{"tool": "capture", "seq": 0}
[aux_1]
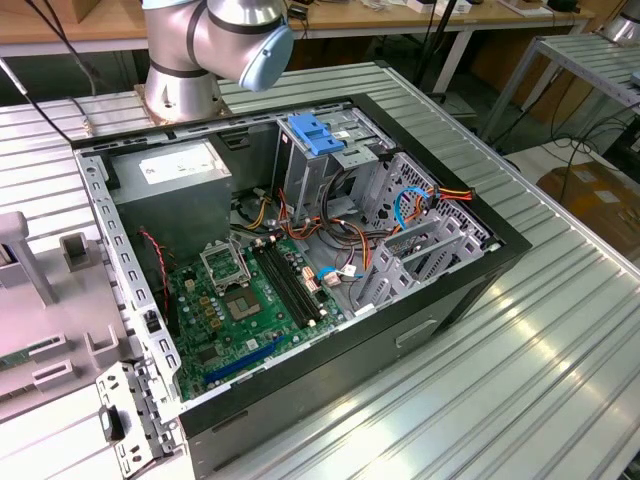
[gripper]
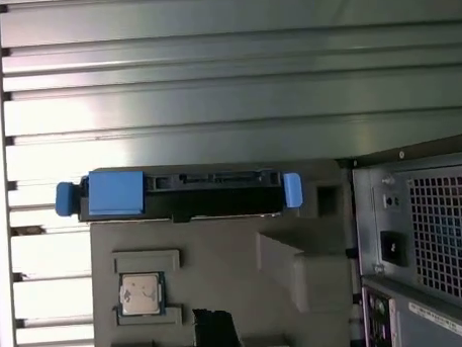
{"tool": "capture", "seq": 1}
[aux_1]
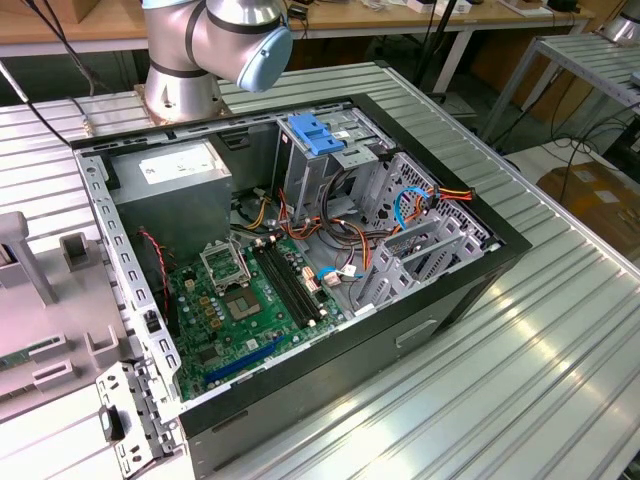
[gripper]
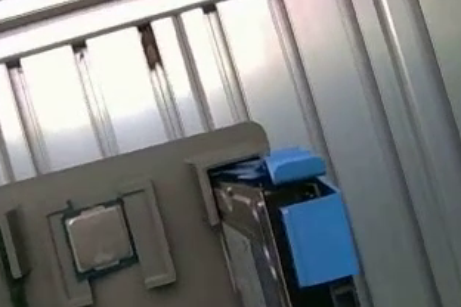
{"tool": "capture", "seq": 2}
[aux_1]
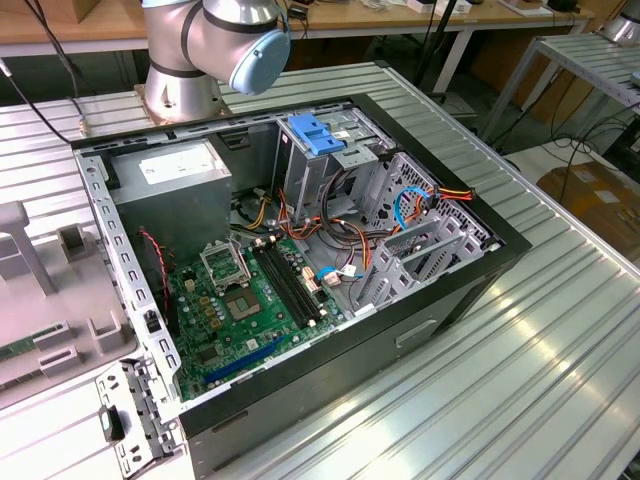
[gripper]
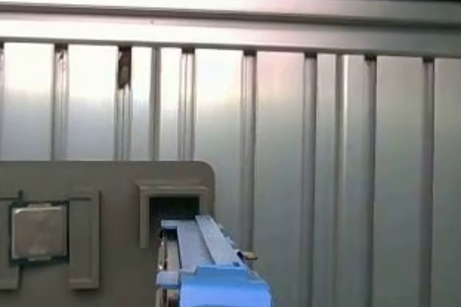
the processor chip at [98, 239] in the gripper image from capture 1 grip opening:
1.2 in.
